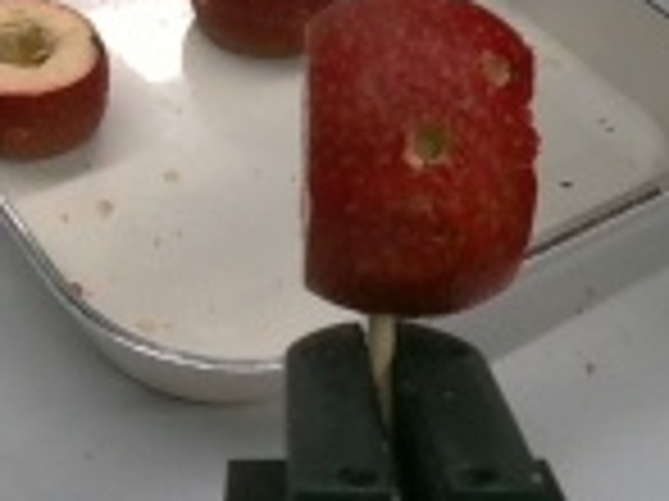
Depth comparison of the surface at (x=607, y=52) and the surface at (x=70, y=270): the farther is the surface at (x=607, y=52).
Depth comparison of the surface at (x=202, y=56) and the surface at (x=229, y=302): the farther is the surface at (x=202, y=56).
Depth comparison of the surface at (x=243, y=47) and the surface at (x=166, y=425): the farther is the surface at (x=243, y=47).
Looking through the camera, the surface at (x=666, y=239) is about 8 in away.
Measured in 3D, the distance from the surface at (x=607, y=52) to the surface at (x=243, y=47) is 3 in.
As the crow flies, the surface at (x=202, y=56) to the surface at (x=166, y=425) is 4 in.
